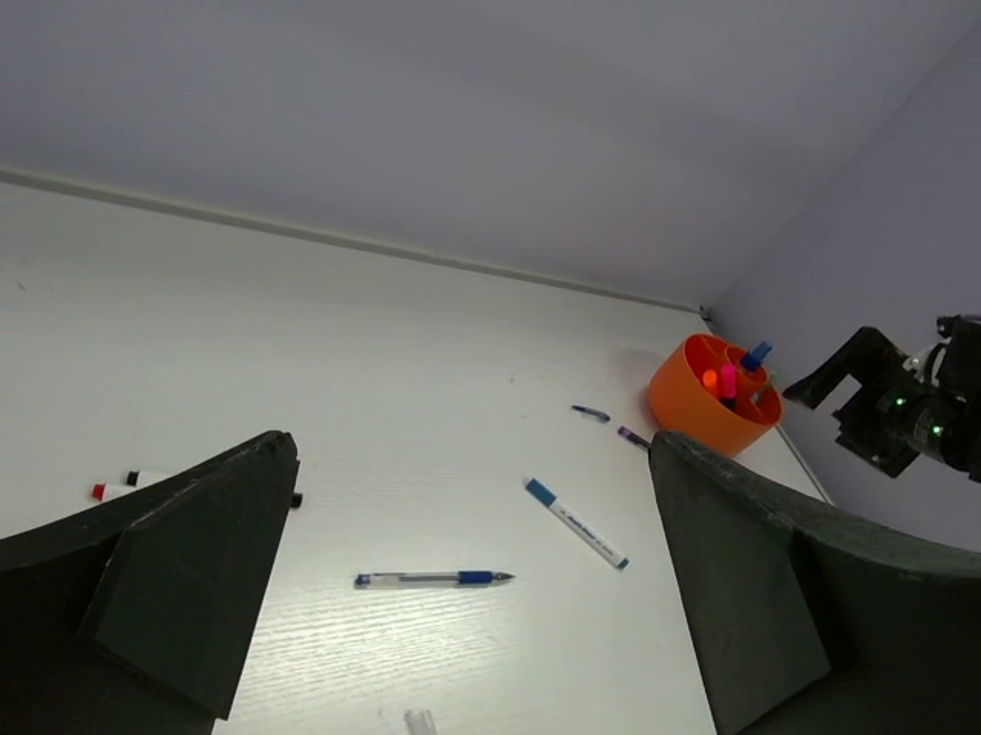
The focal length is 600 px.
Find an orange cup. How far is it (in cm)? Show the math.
Location: (682, 406)
Opposite edges: (670, 358), (758, 439)
Span in pixels = sqrt((758 - 670)^2 + (439 - 358)^2) = 120 px
Real span: about 13.9 cm
Distance = focal length * real span / span in pixels = 600 * 13.9 / 120 = 69.5 cm
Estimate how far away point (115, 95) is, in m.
0.57
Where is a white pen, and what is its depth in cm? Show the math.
Location: (532, 486)
Opposite edges: (528, 481), (624, 566)
Span in pixels = sqrt((624 - 528)^2 + (566 - 481)^2) = 128 px
Real span: about 12.3 cm
Distance = focal length * real span / span in pixels = 600 * 12.3 / 128 = 57.7 cm
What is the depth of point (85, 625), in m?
0.07
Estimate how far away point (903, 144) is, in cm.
82.7
